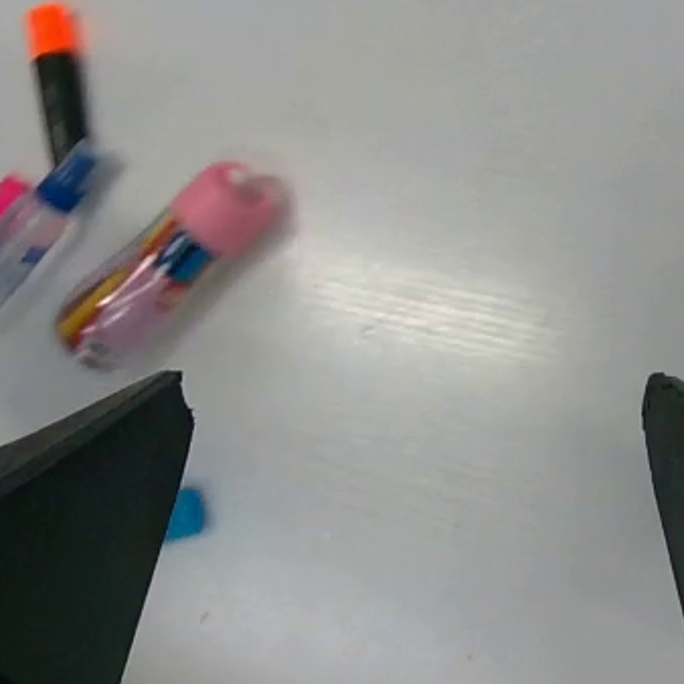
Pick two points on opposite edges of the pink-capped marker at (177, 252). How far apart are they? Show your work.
Physical span ≈ 13.5 cm
Edge pixels: (69, 348), (263, 176)
Span in pixels = √((263 − 69)² + (348 − 176)²) = 259 px
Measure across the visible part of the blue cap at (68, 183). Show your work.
Physical span ≈ 3.9 cm
Edge pixels: (47, 205), (96, 156)
Span in pixels = √((96 − 47)² + (205 − 156)²) = 69 px
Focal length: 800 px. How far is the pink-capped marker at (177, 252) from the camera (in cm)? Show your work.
Distance = focal length × physical span / span in pixels = 800 × 13.5 / 259 = 41.7 cm
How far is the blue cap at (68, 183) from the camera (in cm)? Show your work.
Distance = focal length × physical span / span in pixels = 800 × 3.9 / 69 = 45.2 cm
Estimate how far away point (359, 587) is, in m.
0.401
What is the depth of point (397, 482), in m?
0.401
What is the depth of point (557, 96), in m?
0.400
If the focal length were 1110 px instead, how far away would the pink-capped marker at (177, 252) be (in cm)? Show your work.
Distance = focal length × physical span / span in pixels = 1110 × 13.5 / 259 = 57.9 cm
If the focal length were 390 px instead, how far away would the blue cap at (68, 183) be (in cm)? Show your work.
Distance = focal length × physical span / span in pixels = 390 × 3.9 / 69 = 22.0 cm
